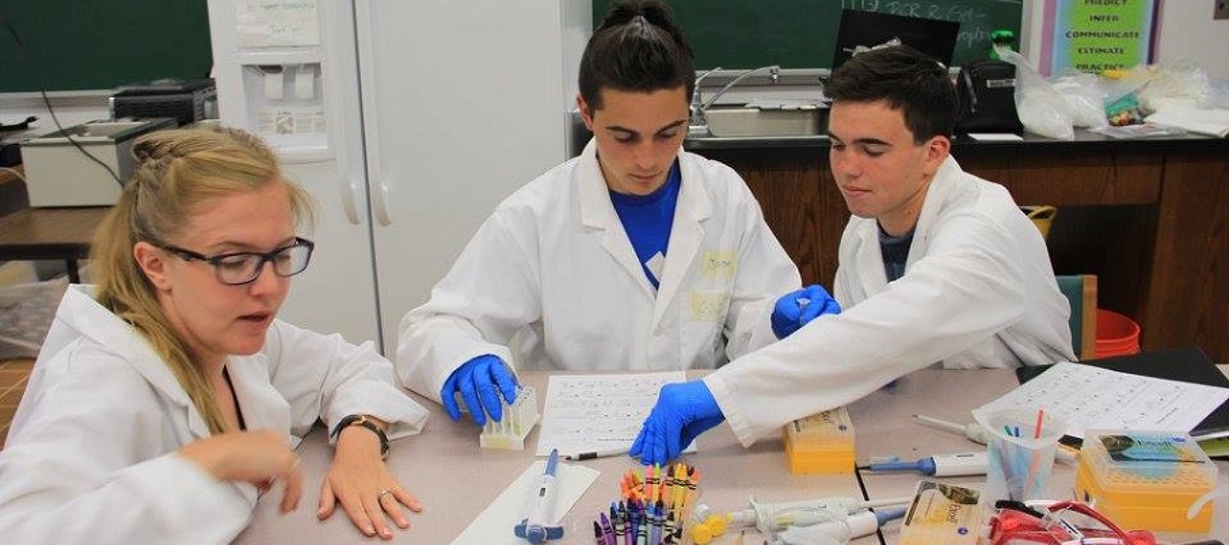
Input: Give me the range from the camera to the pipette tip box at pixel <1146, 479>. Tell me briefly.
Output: 1.46m.
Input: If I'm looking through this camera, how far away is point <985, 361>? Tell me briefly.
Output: Depth: 1.91m.
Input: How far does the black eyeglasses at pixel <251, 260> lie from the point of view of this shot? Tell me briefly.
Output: The depth is 1.48m.
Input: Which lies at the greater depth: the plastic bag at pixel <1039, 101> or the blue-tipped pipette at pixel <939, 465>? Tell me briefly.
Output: The more distant is the plastic bag.
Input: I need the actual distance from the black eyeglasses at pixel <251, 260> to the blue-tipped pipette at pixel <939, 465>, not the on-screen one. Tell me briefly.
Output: Straight line: 0.76m.
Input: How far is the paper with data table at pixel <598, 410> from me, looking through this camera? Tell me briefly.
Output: 1.75m or so.
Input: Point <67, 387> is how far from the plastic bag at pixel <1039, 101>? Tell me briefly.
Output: I'd say 2.12m.
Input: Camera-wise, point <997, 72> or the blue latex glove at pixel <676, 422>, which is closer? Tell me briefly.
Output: The blue latex glove at pixel <676, 422> sits closer.
